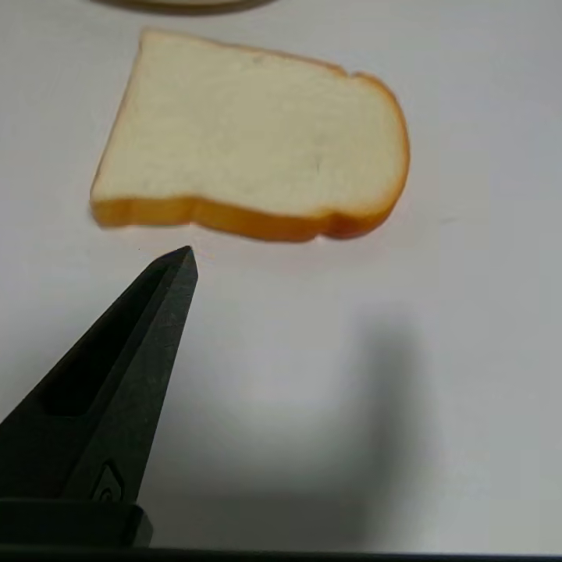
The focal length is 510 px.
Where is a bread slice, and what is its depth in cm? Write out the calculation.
Pixel: (253, 136)
Opposite edges: (113, 125), (408, 174)
Size in the image = sqrt((408 - 113)^2 + (174 - 125)^2) = 299 px
Real size ≈ 13.6 cm
Distance = focal length * real size / size in the image = 510 * 13.6 / 299 = 23.2 cm
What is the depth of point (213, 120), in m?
0.235
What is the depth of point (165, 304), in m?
0.108
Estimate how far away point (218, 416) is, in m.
0.190
